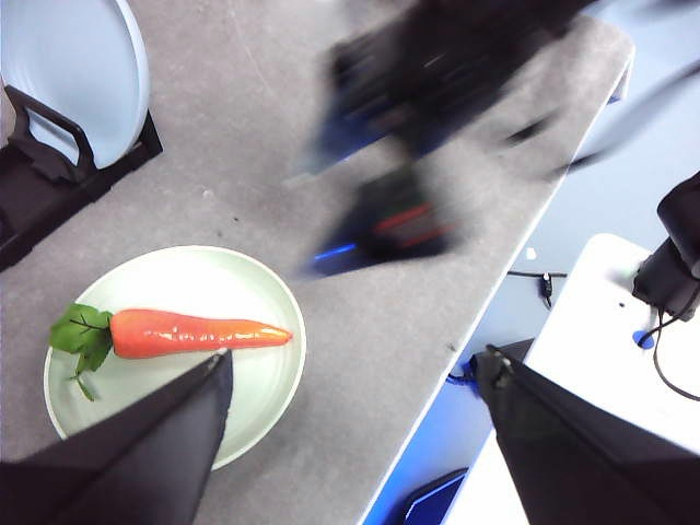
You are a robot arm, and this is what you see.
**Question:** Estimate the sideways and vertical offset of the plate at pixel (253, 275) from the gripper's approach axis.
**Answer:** left: 9.3 centimeters / down: 9.3 centimeters

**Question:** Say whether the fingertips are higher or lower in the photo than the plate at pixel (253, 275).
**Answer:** lower

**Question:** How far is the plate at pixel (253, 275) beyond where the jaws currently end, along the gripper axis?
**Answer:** about 29.5 centimeters

